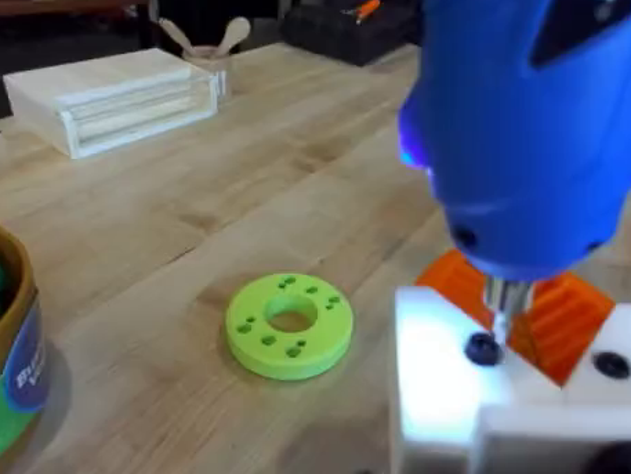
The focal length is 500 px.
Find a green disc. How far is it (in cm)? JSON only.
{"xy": [285, 354], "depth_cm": 33.6}
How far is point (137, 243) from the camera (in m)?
0.432
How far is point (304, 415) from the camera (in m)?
0.322
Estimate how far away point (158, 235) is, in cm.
44.4
